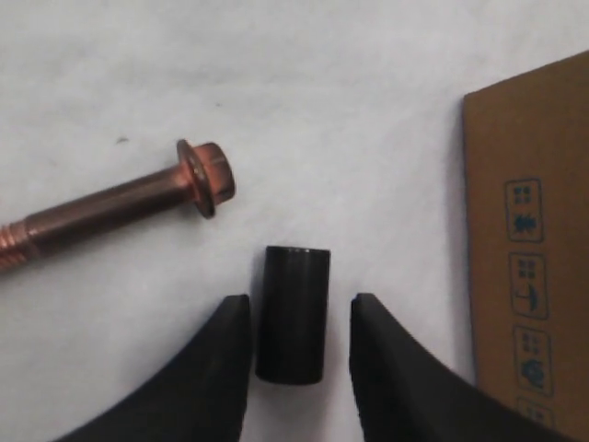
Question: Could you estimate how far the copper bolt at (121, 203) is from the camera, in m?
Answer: 0.107 m

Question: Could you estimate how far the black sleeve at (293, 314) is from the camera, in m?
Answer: 0.118 m

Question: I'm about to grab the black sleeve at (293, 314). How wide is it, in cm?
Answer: 1.8 cm

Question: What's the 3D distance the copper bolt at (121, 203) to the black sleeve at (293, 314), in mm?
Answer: 50 mm

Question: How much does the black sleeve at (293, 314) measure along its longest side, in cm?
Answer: 3.5 cm

